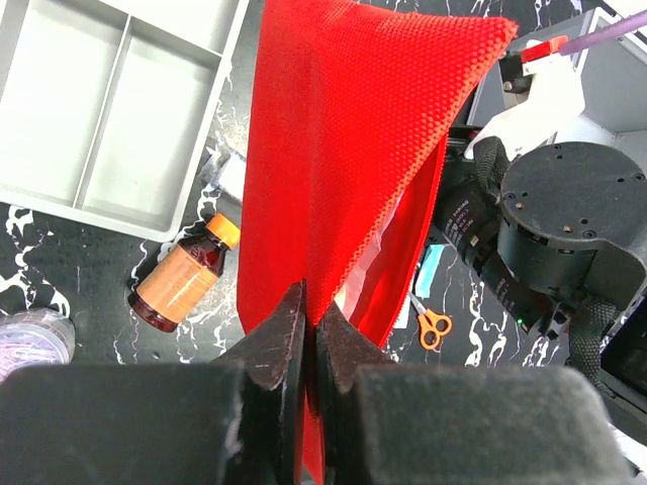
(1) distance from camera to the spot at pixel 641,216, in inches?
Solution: 6.0
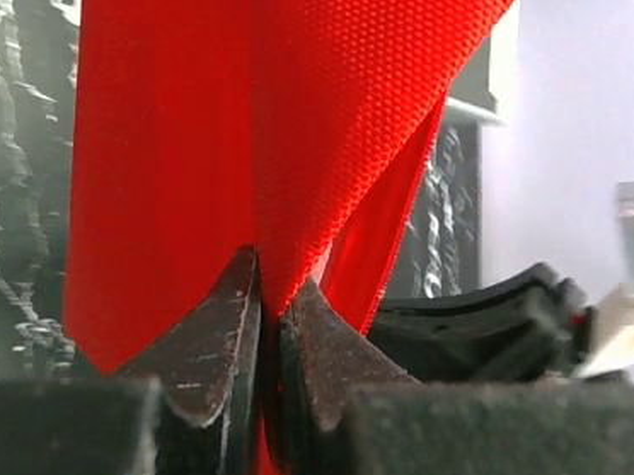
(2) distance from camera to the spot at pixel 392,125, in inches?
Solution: 3.8
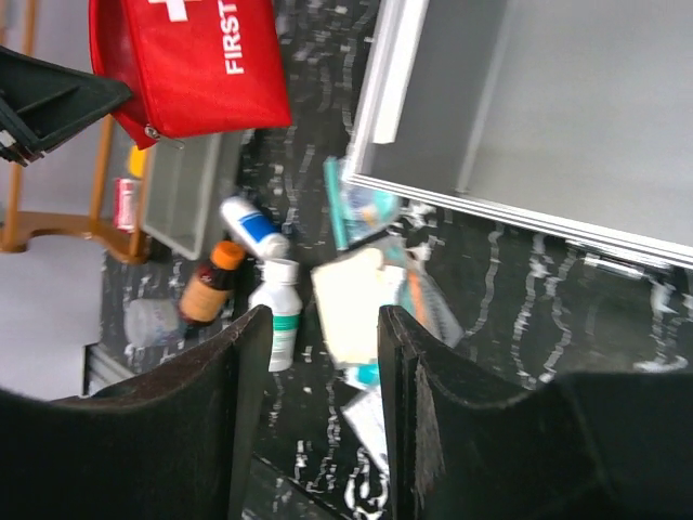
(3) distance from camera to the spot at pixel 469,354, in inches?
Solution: 11.8
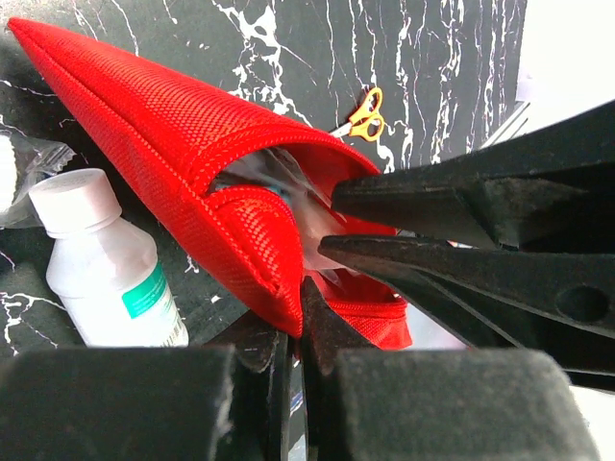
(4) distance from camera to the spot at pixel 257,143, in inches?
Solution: 3.6
